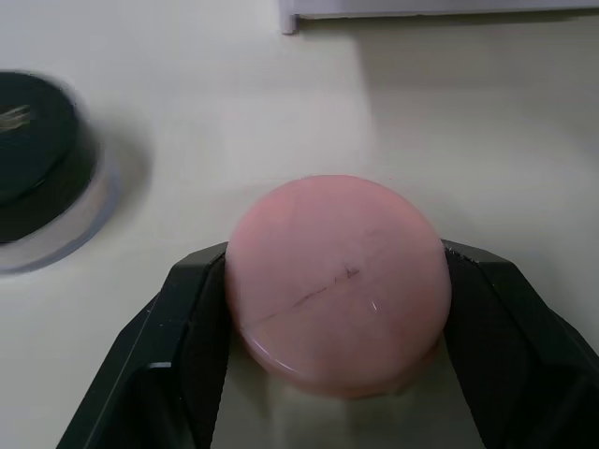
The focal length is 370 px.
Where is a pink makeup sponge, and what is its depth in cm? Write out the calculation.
Pixel: (338, 276)
Endpoints: (226, 286), (449, 286)
Span in pixels = 449 − 226 = 223 px
Physical span ≈ 5.0 cm
Depth = focal length × physical span / span in pixels = 370 × 5.0 / 223 = 8.3 cm
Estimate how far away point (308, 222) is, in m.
0.089
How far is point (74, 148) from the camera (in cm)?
9.6
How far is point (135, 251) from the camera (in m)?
0.108
